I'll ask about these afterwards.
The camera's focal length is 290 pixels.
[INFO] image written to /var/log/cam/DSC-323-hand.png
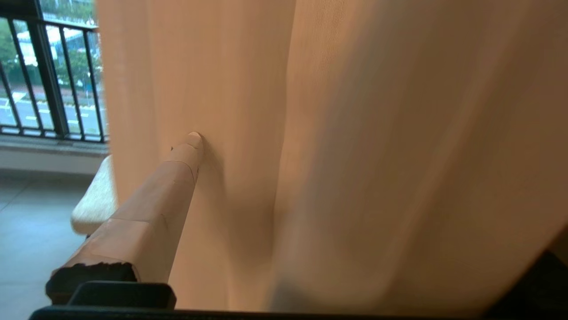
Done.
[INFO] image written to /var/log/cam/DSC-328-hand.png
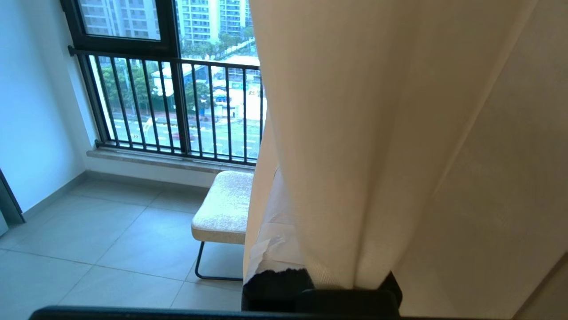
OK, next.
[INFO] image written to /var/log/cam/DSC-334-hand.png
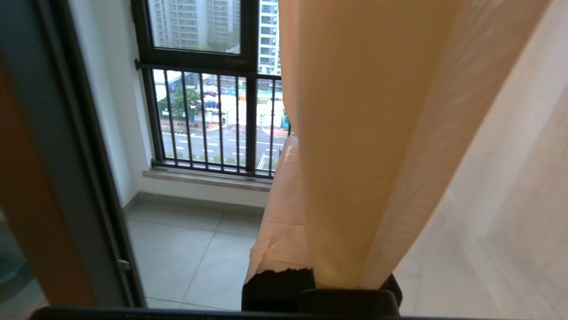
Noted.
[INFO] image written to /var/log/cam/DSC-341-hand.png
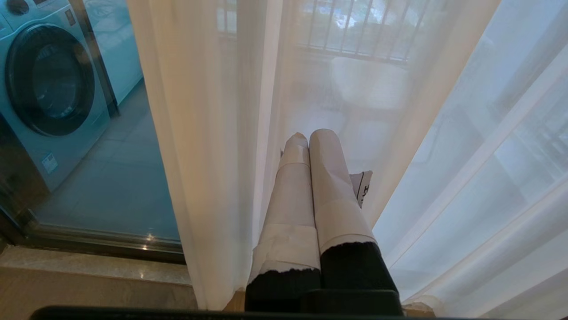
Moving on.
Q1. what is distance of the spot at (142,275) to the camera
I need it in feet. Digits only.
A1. 3.5

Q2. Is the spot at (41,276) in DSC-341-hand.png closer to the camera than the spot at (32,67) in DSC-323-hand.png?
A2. Yes

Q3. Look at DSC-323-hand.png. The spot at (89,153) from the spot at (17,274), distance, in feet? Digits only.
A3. 2.5

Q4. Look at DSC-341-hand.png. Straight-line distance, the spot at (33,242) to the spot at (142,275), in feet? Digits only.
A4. 1.5

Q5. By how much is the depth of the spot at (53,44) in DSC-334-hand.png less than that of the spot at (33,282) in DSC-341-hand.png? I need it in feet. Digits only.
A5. 2.4

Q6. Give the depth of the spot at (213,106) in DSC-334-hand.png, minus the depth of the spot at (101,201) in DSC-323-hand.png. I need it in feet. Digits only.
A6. 1.8

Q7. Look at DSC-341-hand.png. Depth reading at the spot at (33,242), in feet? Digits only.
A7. 3.7

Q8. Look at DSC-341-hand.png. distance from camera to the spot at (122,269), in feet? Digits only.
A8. 3.6

